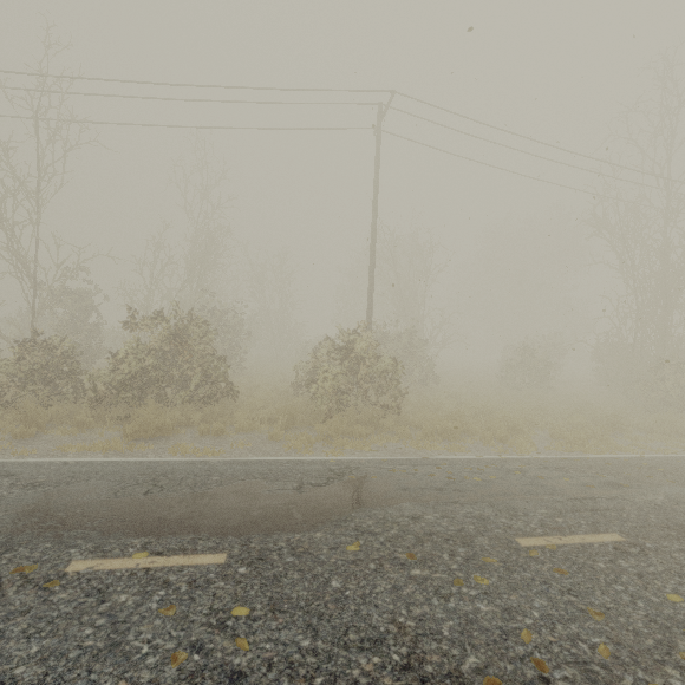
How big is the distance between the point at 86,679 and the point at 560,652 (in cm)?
357

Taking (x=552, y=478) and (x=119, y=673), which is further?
(x=552, y=478)

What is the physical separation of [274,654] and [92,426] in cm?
918

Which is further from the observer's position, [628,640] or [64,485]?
[64,485]

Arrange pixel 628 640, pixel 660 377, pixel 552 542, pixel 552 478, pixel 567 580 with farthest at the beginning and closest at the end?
pixel 660 377, pixel 552 478, pixel 552 542, pixel 567 580, pixel 628 640

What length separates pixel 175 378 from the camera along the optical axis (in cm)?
1365

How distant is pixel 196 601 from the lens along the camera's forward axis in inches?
134

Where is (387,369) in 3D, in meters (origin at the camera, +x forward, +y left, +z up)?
(11.83, -1.45, -0.88)

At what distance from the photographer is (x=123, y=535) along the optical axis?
4.43m

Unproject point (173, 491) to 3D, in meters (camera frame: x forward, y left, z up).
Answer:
(5.73, 2.53, -2.27)

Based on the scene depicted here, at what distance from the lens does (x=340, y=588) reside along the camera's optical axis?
363 cm

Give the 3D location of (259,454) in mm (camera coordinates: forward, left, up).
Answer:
(8378, 1825, -2498)

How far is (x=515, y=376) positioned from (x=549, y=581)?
60.2 ft

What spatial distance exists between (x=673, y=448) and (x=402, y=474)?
921 centimetres

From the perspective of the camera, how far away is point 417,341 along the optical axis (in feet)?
65.3

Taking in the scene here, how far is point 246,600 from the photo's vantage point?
343 cm

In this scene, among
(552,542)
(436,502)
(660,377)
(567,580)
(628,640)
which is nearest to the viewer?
(628,640)

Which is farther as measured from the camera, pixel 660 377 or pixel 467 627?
pixel 660 377

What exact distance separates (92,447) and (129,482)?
9.87 feet

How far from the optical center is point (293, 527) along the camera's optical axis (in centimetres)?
476

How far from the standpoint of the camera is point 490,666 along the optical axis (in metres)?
2.82

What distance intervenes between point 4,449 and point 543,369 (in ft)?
75.1

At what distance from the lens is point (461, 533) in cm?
475
